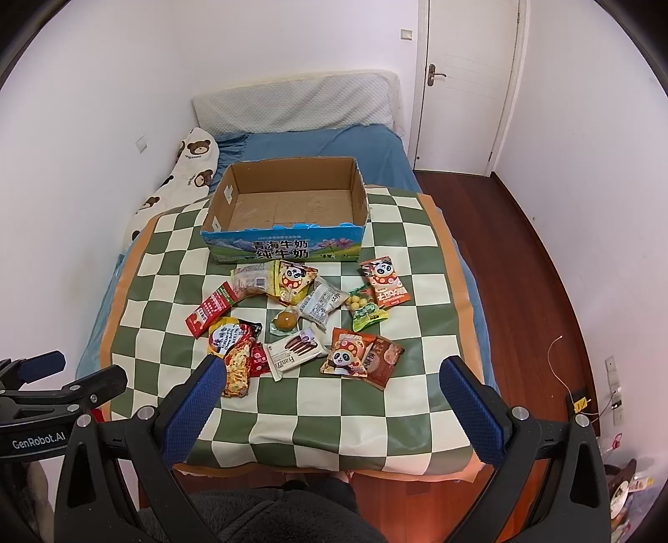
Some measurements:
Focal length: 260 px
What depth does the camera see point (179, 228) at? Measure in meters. 0.432 meters
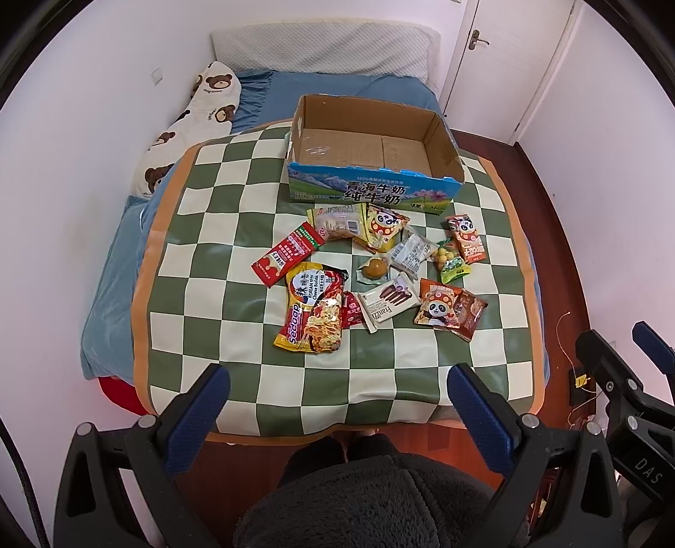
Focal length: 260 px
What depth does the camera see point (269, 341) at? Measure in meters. 0.279 meters
